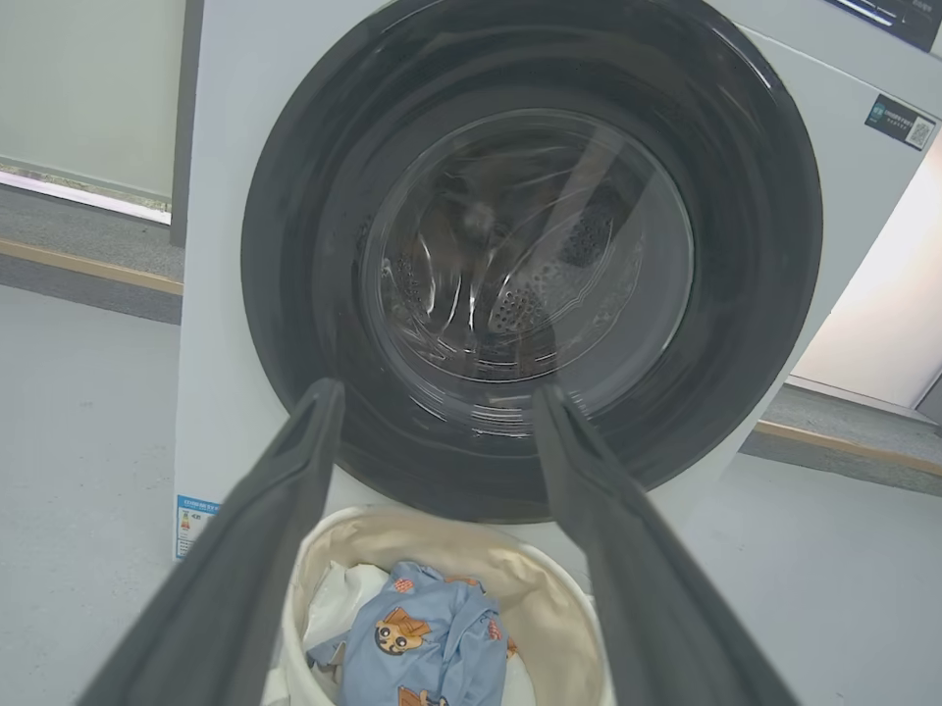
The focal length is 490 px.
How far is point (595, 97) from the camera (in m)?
0.37
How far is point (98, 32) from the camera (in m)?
1.02
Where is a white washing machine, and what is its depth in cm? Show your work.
Pixel: (560, 189)
Edge pixels: (185, 289), (842, 289)
Size in pixels = 842 − 185 = 657 px
True size ≈ 60.3 cm
Depth = focal length × true size / size in pixels = 490 × 60.3 / 657 = 45.0 cm
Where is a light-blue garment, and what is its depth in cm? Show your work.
Pixel: (426, 638)
Edge pixels: (343, 633), (505, 633)
Size in pixels = 505 − 343 = 162 px
True size ≈ 14.5 cm
Depth = focal length × true size / size in pixels = 490 × 14.5 / 162 = 43.9 cm
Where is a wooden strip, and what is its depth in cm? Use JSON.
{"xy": [160, 280], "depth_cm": 108.4}
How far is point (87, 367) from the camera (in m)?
0.91
